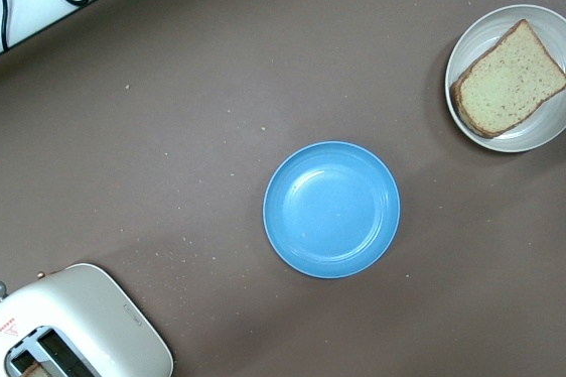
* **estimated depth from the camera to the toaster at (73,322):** 17.8 inches.
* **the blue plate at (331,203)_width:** 7.7 inches.
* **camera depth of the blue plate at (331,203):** 22.7 inches.
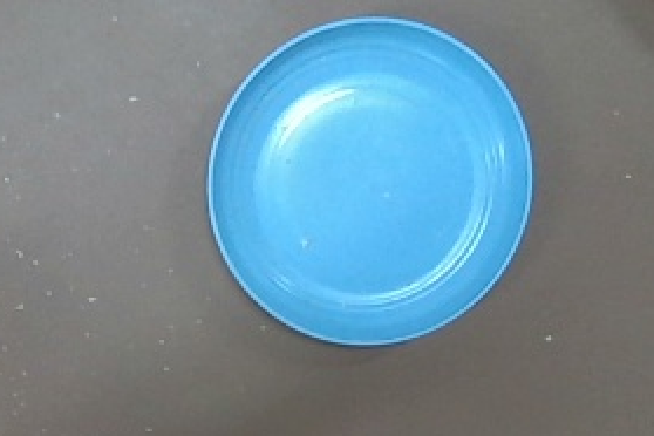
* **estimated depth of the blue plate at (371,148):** 22.1 inches.
